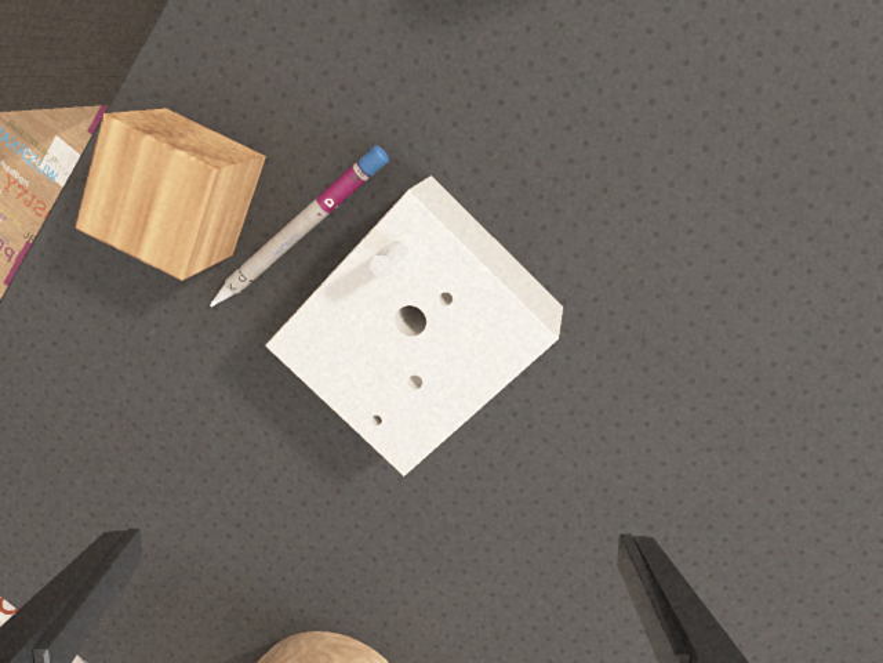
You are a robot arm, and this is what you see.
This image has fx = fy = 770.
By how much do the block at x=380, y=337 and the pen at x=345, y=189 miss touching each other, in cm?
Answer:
~1.7 centimeters
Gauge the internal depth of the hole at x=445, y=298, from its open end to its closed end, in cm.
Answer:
~0.6 centimeters
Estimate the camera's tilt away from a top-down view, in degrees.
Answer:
~21 degrees
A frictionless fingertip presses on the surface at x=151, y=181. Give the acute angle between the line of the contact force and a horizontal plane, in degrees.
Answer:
~90 degrees
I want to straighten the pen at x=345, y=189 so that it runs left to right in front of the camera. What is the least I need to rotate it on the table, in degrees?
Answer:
~40 degrees
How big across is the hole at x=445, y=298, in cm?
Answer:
~0.6 centimeters
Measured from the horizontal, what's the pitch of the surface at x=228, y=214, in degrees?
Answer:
~90 degrees
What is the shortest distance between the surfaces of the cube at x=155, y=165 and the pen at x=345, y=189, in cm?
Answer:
~0.7 centimeters
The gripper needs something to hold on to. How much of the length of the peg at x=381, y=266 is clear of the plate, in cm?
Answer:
~2.5 centimeters
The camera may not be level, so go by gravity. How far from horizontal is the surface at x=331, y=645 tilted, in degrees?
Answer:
~78 degrees
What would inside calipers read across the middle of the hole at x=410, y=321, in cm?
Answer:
~1.3 centimeters
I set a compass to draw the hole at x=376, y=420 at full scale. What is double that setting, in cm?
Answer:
~0.5 centimeters
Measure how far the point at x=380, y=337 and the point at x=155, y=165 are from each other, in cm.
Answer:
~11.1 centimeters
